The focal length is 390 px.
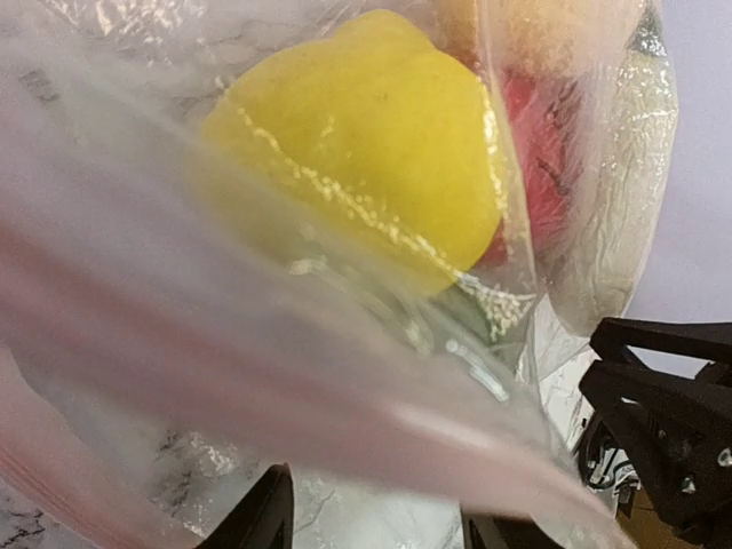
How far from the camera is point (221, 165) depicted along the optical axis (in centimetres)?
10.2

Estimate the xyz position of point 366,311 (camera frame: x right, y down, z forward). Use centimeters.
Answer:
(-0.2, 1.1, 14.1)

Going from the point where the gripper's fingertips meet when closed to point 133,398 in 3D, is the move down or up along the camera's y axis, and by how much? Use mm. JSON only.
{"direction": "up", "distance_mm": 22}

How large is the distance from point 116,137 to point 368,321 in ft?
0.344

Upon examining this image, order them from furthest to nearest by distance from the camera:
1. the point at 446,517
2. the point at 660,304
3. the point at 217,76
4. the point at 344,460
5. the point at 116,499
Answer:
1. the point at 660,304
2. the point at 446,517
3. the point at 344,460
4. the point at 217,76
5. the point at 116,499

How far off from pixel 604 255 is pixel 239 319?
0.421 ft

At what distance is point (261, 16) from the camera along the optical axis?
0.118 m

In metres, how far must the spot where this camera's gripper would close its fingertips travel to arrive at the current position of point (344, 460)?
0.044

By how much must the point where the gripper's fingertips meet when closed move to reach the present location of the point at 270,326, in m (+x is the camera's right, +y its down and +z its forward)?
(-0.032, -0.040, 0.021)

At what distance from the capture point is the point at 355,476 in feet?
0.459

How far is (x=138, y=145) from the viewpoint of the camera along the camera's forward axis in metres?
0.091

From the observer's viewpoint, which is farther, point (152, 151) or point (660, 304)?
point (660, 304)

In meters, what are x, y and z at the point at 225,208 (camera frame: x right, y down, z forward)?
(-0.042, -0.021, 0.104)

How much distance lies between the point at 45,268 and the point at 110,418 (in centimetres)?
4.3

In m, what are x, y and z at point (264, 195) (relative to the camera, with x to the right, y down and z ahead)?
(-0.032, -0.026, 0.109)

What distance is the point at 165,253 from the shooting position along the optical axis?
0.093 metres

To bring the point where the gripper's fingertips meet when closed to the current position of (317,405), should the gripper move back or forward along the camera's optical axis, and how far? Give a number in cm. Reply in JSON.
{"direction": "forward", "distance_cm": 2.9}

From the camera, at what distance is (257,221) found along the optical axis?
11.1cm

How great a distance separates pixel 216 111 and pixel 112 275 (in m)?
0.058

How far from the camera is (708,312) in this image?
0.452 meters

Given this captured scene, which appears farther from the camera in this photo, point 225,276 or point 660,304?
point 660,304

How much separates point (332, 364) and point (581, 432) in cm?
35.9

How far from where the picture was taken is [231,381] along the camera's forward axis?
104mm

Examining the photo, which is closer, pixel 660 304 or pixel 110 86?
pixel 110 86

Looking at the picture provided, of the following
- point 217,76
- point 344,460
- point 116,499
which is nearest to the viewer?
point 116,499

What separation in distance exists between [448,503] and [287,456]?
0.372 ft

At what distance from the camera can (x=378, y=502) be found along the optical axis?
14.8 centimetres
